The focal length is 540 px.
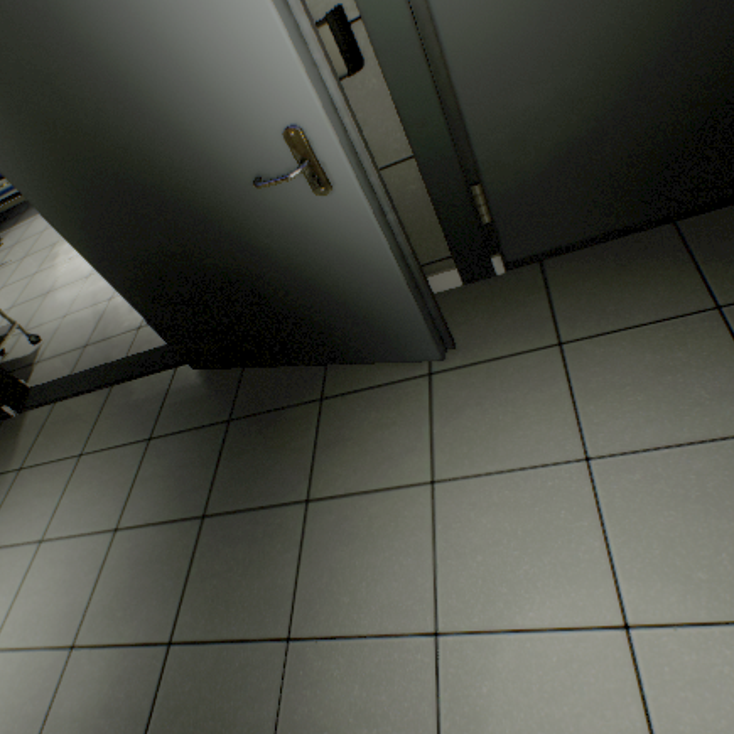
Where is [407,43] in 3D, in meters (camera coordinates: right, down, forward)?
(0.12, -1.02, 1.77)

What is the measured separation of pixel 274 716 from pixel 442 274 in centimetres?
181

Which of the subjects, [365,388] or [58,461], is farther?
[58,461]

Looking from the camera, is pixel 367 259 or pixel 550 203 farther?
pixel 550 203

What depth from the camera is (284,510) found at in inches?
81.3

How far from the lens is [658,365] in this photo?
1836 millimetres

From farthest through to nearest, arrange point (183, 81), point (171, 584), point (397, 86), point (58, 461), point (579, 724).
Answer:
point (58, 461)
point (171, 584)
point (397, 86)
point (183, 81)
point (579, 724)

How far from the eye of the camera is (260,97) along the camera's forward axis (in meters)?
1.50

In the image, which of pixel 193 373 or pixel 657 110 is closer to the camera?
pixel 657 110

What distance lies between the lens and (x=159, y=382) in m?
3.02

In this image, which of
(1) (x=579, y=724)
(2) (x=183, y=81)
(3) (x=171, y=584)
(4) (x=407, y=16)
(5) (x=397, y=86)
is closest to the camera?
(1) (x=579, y=724)

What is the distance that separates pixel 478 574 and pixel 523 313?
1.08m

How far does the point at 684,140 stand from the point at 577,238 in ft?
1.54

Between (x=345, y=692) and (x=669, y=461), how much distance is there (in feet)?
3.82

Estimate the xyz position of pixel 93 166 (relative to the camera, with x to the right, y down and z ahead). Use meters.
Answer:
(-0.97, -0.71, 1.89)

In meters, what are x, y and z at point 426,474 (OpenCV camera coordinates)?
(0.20, 0.39, 1.92)

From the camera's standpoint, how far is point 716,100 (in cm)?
188

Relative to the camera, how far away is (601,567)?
4.92 ft

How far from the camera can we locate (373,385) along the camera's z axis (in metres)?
2.31

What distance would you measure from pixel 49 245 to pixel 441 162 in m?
5.08

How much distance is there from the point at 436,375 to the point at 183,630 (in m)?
1.36

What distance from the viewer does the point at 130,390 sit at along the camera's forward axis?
3086mm

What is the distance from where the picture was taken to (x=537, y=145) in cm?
201
